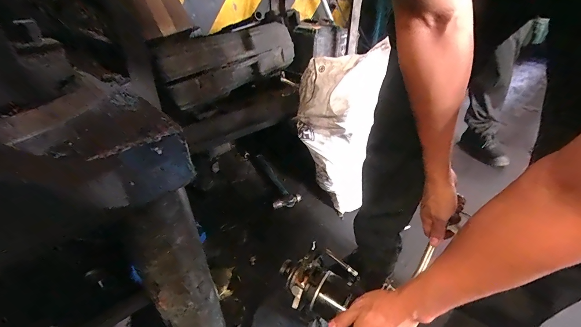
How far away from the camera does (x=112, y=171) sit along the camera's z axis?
0.246 m

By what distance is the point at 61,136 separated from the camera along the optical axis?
9.67 inches

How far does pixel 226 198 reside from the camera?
114.0 cm

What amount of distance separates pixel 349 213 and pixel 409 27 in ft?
2.520

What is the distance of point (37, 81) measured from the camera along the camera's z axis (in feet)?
0.867

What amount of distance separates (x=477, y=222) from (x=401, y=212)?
0.315 meters

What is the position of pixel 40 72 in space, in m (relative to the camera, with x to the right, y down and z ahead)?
(-0.237, -0.087, 0.262)

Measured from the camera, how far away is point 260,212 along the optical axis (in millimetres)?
1076

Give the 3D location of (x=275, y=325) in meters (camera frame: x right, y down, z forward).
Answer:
(-0.028, 0.293, 0.501)

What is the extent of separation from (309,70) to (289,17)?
1.060ft

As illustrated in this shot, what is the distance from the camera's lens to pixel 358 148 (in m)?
0.983

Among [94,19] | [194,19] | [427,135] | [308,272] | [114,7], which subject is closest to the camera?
[427,135]

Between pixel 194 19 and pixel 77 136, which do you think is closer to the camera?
pixel 77 136

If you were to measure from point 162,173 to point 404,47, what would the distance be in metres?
0.348

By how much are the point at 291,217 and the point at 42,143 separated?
0.909 meters

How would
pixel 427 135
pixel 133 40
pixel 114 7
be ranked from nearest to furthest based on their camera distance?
1. pixel 427 135
2. pixel 114 7
3. pixel 133 40

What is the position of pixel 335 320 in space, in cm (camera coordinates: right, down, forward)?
(7.6, 26.7, 47.2)

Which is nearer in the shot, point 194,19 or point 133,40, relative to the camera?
point 133,40

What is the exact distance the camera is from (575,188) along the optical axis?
235mm

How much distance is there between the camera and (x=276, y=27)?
3.555 ft

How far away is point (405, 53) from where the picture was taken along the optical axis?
38.5 centimetres

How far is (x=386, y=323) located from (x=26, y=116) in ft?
1.645

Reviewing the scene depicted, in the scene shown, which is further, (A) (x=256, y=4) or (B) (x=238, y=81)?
(A) (x=256, y=4)
